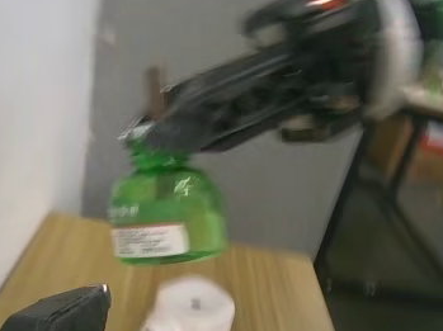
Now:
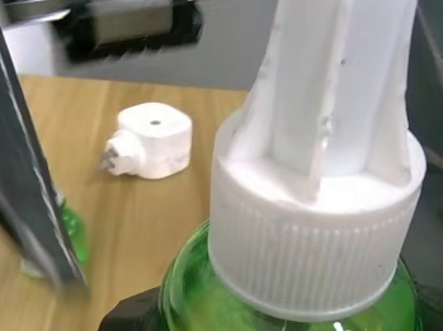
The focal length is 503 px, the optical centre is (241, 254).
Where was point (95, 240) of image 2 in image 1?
out of view
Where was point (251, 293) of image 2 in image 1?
moved
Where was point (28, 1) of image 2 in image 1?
moved
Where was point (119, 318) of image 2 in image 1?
on the gripper
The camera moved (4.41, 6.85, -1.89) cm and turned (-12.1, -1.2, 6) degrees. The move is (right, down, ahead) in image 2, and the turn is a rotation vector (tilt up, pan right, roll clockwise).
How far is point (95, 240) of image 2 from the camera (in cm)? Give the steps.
Same point in image 1: out of view, so can't triangulate
Depth by eye ≈ 35.3 cm
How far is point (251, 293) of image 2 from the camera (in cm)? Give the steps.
Same point in image 1: it moved, so can't triangulate
Depth by eye ≈ 6.3 cm
